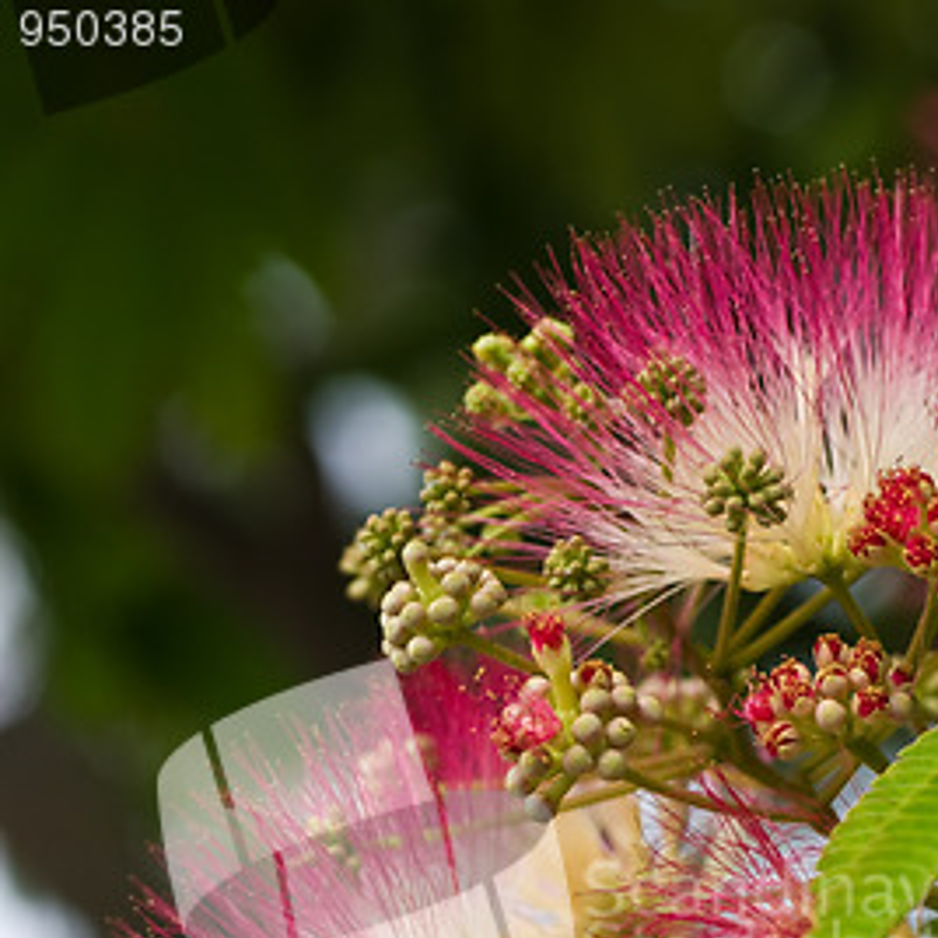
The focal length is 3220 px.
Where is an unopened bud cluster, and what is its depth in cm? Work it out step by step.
Position in the image: (827, 698)
Opposite edges: (743, 719), (911, 677)
Apparent span = √((911 − 743)² + (719 − 677)²) = 173 px
Real span ≈ 1.3 cm
Depth = focal length × real span / apparent span = 3220 × 1.3 / 173 = 24.2 cm
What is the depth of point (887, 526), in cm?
24.1
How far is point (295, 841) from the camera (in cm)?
25.2
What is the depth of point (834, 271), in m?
0.250
